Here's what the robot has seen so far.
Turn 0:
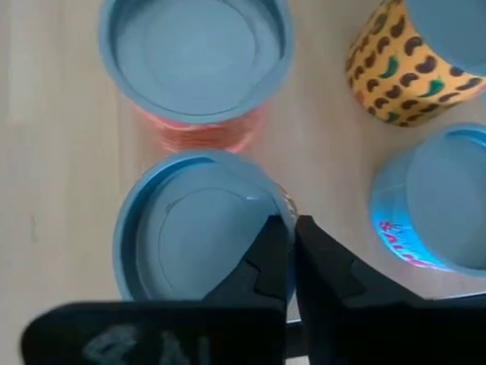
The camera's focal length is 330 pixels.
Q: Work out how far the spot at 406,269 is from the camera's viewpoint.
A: 0.155 m
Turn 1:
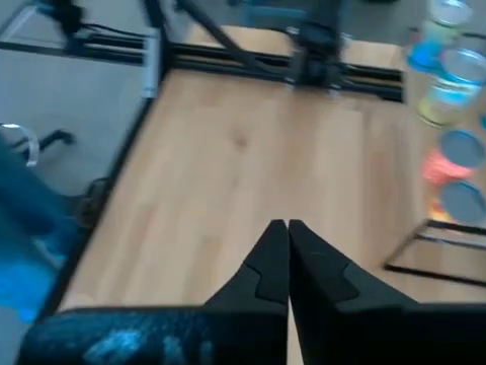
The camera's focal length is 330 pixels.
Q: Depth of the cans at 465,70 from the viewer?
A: 0.448 m
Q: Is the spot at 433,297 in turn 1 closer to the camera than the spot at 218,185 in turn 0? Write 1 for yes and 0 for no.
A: 0
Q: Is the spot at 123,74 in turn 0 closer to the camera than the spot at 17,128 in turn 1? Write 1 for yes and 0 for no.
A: 1
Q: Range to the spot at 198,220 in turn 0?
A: 0.118 m
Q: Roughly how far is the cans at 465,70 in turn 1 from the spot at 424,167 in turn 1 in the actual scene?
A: 0.147 m
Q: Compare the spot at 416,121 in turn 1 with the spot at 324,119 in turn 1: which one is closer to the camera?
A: the spot at 416,121 in turn 1
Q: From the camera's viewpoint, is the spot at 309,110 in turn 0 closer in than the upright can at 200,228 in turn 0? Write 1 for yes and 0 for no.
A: 0
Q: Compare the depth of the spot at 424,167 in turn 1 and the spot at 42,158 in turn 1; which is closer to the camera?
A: the spot at 424,167 in turn 1
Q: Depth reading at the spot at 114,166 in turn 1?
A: 0.677 m
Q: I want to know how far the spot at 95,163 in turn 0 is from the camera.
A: 0.301 m
